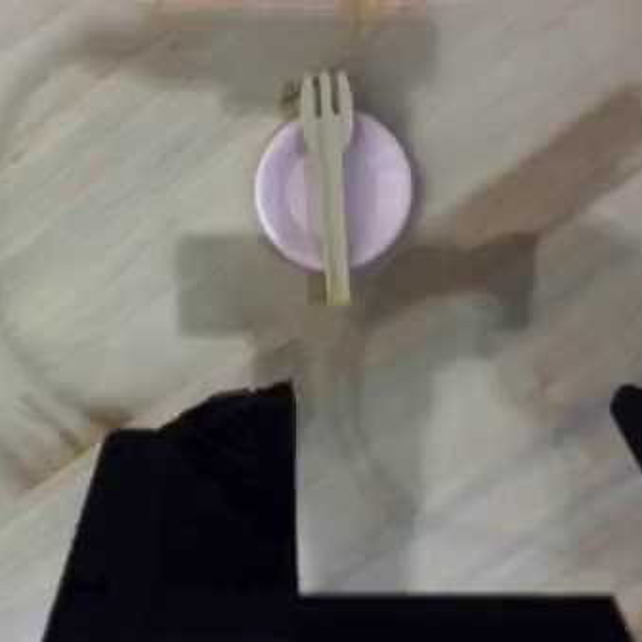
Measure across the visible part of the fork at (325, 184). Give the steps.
Real size ~ 10.5 cm
Edges: (325, 69), (325, 283)
Size in the image = 283 - 69 = 214 px
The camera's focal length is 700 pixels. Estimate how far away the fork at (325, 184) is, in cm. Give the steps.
Distance = focal length * real size / size in the image = 700 * 10.5 / 214 = 34.3 cm
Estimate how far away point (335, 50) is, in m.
0.341
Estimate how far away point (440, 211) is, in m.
0.366
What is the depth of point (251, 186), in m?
0.353
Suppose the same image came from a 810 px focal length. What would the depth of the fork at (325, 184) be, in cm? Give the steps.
Distance = focal length * real size / size in the image = 810 * 10.5 / 214 = 39.7 cm
